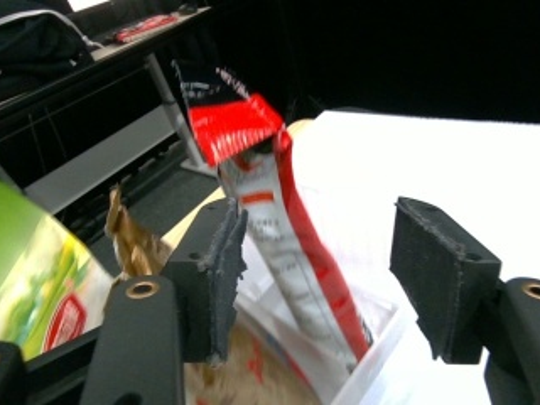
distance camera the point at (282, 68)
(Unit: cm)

153.8cm

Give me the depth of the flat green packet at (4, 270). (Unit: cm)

16.0cm

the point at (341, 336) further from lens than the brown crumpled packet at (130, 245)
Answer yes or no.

yes

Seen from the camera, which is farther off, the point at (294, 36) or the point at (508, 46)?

the point at (294, 36)

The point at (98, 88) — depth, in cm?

165.6cm

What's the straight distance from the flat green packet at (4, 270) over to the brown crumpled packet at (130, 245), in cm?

6.2cm

